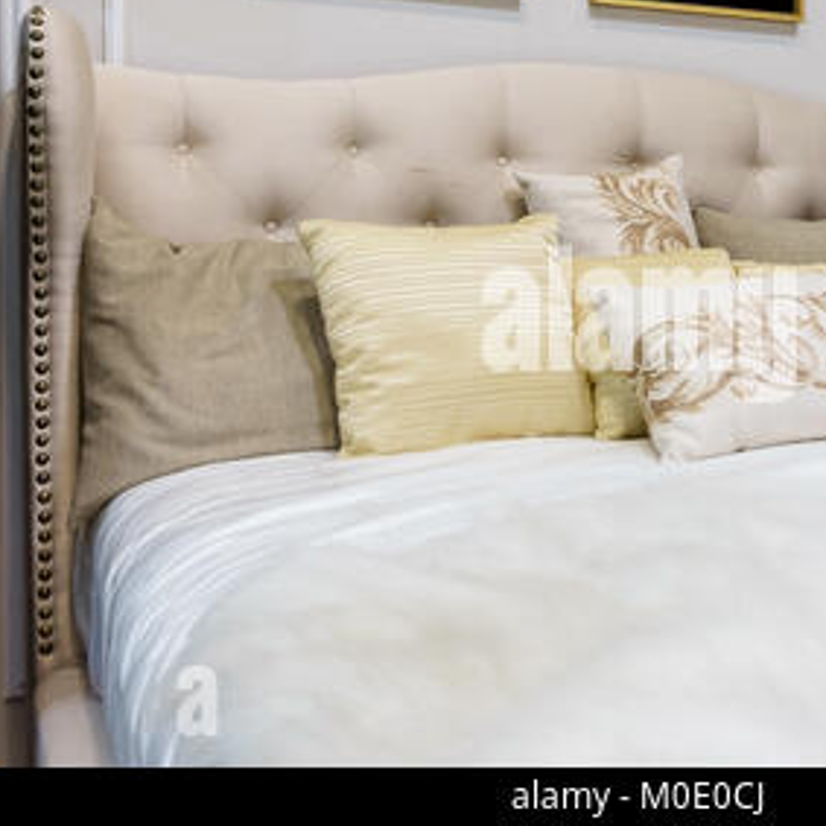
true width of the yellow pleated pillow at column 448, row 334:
0.5 m
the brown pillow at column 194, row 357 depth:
2.7 m
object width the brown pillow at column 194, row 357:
0.5 m
